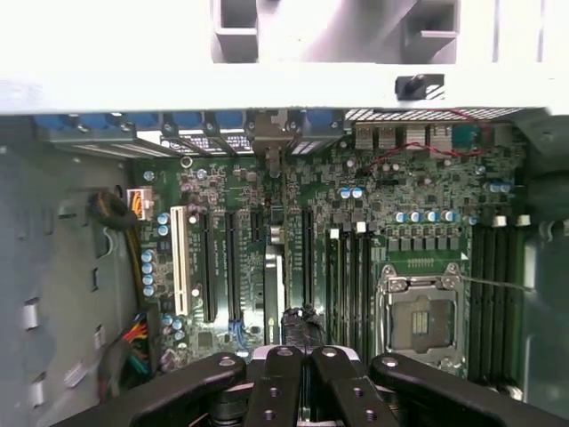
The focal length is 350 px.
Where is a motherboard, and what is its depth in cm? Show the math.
Position in the image: (352, 230)
Edges: (142, 246), (471, 250)
Apparent size = √((471 - 142)² + (250 - 246)²) = 329 px
Physical size ≈ 27.4 cm
Depth = focal length · physical size / apparent size = 350 · 27.4 / 329 = 29.1 cm
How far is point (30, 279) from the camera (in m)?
0.165
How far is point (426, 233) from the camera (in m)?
0.291
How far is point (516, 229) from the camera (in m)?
0.289
